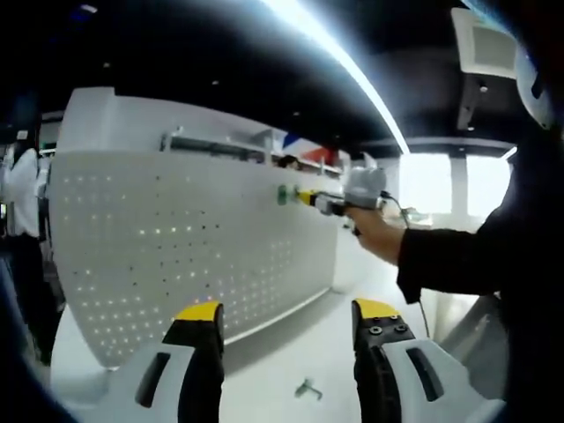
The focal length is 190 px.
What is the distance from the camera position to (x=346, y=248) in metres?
1.16

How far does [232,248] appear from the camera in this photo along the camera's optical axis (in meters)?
0.33

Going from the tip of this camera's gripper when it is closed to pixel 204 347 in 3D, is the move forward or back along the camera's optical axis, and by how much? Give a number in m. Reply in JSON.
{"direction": "back", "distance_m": 0.065}

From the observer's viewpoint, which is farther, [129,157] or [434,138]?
[434,138]

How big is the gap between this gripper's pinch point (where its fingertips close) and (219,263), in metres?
0.22

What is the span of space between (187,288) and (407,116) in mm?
4335

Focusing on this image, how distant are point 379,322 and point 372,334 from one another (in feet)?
0.04

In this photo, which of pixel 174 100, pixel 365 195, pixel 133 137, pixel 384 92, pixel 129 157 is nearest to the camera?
pixel 129 157

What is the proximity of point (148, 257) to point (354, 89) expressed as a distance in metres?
3.37

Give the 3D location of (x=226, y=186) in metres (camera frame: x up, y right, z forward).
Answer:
(0.050, -0.101, 0.308)

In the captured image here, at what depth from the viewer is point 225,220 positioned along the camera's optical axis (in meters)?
0.31

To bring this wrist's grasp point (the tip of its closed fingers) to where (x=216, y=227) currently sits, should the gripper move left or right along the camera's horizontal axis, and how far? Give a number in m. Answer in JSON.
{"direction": "left", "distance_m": 0.113}

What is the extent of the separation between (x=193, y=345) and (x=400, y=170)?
5673mm

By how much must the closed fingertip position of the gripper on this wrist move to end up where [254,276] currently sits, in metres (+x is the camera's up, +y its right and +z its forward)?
(-0.073, -0.060, 0.243)

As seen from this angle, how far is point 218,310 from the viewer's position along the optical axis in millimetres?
94

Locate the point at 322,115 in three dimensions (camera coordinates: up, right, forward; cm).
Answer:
(201.0, 76.0, 330.9)

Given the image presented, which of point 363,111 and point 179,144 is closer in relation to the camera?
point 179,144

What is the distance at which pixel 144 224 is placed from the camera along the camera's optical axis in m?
0.21

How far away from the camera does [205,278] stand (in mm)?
291

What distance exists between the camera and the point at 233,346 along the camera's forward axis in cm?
31.4

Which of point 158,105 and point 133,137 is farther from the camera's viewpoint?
point 158,105

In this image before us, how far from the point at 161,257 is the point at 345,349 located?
389mm

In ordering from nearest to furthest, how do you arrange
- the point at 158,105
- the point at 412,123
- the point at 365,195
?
the point at 365,195
the point at 158,105
the point at 412,123

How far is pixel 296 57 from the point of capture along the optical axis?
176.3 centimetres

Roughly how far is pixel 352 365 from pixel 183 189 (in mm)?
432

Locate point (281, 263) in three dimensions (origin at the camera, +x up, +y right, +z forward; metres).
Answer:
(-0.111, -0.008, 0.423)

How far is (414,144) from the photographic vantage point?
398.3cm
